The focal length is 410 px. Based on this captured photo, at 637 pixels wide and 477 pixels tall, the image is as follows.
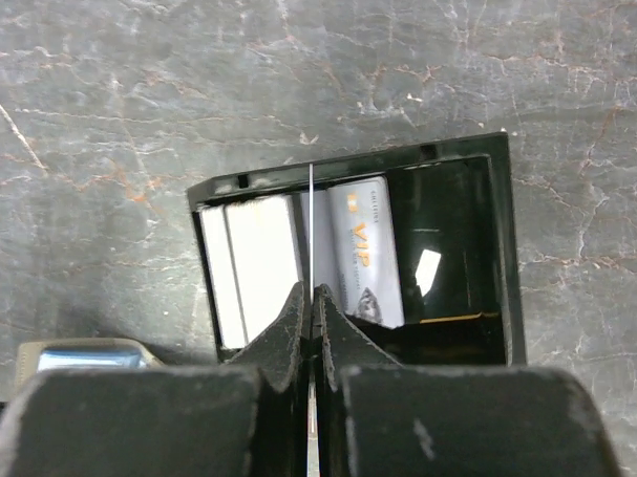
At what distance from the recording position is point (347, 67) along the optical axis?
263 millimetres

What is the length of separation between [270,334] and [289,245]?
0.128 m

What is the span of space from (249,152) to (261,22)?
0.084 meters

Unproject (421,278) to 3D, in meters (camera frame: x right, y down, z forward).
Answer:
(0.067, 0.026, 0.266)

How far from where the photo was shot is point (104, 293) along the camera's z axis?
0.316m

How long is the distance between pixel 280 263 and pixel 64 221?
0.648 ft

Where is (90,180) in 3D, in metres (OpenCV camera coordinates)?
(-0.170, -0.043, 0.305)

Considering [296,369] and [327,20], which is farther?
[327,20]

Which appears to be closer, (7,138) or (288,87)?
(288,87)

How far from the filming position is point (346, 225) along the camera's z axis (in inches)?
8.46

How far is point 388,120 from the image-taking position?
0.263 metres

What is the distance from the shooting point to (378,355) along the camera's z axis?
0.085 metres

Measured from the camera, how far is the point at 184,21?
0.278 meters

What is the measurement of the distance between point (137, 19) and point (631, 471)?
0.449 m

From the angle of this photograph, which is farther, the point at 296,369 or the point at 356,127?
the point at 356,127

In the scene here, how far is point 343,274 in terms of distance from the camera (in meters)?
0.216

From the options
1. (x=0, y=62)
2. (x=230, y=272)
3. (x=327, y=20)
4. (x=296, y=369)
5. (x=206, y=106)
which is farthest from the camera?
(x=0, y=62)

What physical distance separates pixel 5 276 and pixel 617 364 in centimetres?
45.4

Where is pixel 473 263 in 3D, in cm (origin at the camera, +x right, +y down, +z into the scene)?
(9.8, 1.6, 26.0)

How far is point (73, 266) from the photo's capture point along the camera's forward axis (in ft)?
1.043

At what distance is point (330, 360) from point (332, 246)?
0.133m

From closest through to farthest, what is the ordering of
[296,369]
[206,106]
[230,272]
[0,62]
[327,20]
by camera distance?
[296,369] → [230,272] → [327,20] → [206,106] → [0,62]

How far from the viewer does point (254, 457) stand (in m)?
0.037
